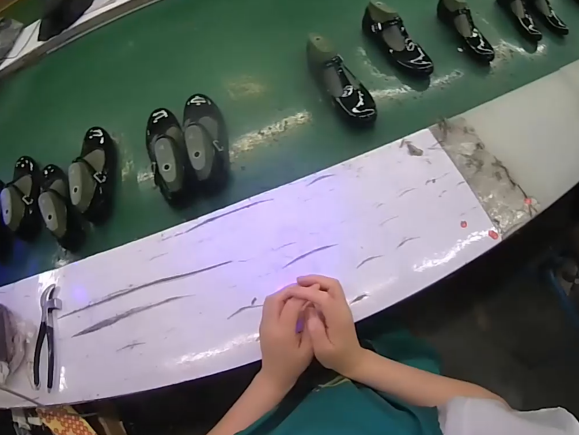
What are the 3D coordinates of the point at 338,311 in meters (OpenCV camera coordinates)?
(0.062, 0.117, 0.427)

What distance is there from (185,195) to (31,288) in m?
0.366

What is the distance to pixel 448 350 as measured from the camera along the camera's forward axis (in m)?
1.162

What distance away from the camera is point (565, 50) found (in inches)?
29.85

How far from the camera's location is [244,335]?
19.20 inches

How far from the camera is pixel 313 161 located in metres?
0.654

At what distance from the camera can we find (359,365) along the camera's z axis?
42.2 centimetres

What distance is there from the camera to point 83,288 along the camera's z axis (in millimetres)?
528

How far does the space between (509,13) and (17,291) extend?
148.7 centimetres

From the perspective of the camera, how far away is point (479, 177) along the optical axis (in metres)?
0.551

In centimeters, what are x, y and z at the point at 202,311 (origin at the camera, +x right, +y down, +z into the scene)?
(-12.5, 14.2, 50.2)

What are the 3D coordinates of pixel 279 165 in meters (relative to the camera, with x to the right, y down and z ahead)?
(-0.020, -0.097, 0.663)

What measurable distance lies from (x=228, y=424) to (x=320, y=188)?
384 mm

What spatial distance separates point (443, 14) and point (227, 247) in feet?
2.670

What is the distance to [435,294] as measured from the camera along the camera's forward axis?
1.107 m

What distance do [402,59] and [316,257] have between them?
1.666ft

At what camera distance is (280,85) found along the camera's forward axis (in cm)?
73.5
